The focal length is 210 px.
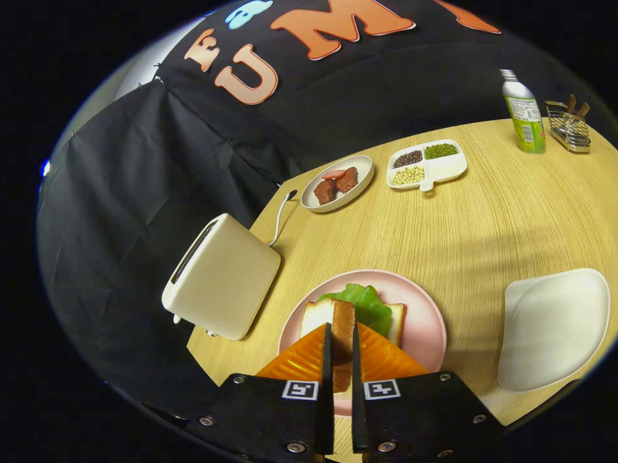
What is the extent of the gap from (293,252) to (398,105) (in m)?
0.576

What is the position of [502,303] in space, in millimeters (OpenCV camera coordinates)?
(187, 82, 129)

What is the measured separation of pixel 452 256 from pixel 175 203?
3.519ft

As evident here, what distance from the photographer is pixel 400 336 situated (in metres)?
0.169

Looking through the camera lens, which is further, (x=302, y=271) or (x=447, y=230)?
(x=302, y=271)

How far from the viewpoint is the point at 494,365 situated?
0.092 meters

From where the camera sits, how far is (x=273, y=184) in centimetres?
118.6

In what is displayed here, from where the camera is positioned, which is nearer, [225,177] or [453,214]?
[453,214]

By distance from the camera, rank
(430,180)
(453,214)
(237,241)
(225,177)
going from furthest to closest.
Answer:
(225,177) > (237,241) > (430,180) > (453,214)

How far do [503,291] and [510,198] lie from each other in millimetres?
161

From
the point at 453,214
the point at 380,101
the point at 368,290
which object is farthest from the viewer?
the point at 380,101

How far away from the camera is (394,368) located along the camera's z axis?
0.244 feet

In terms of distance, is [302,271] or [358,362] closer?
[358,362]

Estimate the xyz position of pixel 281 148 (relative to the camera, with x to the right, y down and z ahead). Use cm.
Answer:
(-15.2, -48.0, 98.7)

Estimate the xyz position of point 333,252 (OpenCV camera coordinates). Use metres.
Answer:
(0.041, 0.041, 0.362)

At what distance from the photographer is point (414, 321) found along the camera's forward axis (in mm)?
178

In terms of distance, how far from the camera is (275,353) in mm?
275

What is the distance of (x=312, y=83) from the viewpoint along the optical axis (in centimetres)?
55.4

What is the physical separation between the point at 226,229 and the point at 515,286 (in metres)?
0.412

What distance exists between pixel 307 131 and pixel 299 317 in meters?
0.804

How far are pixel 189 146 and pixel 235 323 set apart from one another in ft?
3.488

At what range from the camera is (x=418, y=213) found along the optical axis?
11.58 inches

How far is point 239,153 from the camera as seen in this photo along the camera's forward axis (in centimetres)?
106.8
